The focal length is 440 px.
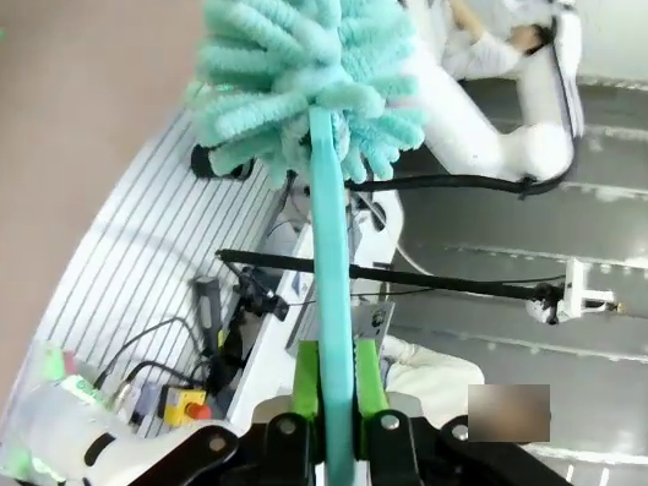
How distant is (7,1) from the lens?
0.35 m

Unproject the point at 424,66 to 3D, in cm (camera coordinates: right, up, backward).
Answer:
(17.6, 31.0, -72.7)

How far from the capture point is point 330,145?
0.14 metres

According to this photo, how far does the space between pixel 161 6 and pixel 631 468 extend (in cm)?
297.2

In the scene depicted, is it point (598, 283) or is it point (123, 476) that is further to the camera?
point (598, 283)

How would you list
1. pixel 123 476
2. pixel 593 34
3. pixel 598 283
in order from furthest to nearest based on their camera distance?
pixel 593 34 → pixel 598 283 → pixel 123 476

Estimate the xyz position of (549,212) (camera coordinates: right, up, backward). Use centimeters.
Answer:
(160.9, 22.3, -289.7)

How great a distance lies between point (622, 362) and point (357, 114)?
2.87m

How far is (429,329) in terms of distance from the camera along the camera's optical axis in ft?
8.92

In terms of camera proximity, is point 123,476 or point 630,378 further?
point 630,378

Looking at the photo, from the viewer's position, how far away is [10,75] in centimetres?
37.9

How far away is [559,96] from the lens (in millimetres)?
718

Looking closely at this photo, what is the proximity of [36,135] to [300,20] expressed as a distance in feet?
1.43

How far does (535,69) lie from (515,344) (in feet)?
7.07

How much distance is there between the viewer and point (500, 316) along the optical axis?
262.2cm

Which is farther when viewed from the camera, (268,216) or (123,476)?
(268,216)

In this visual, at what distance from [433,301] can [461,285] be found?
2283 millimetres

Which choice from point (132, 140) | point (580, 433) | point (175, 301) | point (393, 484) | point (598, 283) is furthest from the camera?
point (598, 283)

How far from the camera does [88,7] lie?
0.45 meters

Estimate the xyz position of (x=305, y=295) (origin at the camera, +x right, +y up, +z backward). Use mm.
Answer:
(-45, -129, -1084)

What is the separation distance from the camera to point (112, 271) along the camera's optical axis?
704mm

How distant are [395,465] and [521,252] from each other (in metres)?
3.05

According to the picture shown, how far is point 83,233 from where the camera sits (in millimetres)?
505
